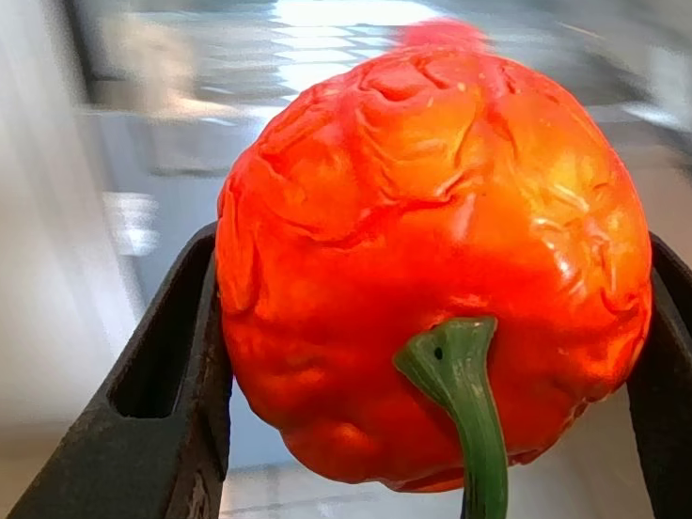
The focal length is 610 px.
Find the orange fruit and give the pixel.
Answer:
(430, 263)

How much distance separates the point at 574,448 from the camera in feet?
3.997

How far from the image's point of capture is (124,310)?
932 millimetres

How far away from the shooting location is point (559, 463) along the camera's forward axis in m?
1.199

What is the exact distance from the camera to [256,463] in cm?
116.9
